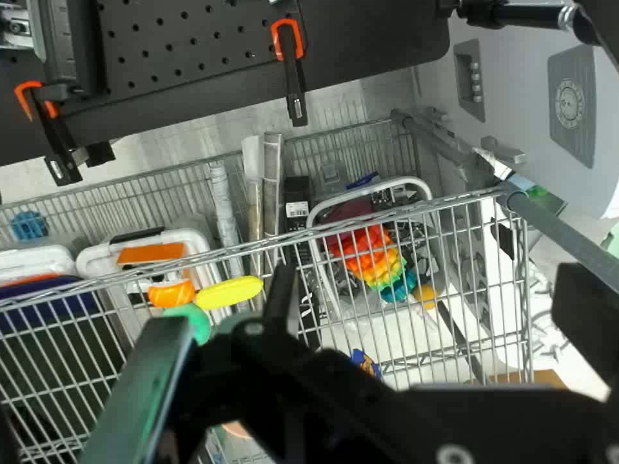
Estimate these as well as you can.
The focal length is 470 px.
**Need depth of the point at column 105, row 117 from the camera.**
53.2 centimetres

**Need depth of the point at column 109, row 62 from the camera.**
50.5 centimetres

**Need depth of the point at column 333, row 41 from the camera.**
50.7 centimetres

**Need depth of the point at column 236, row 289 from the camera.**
63.6 centimetres

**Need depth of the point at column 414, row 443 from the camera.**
7.0 centimetres

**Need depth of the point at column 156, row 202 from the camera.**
130.1 centimetres

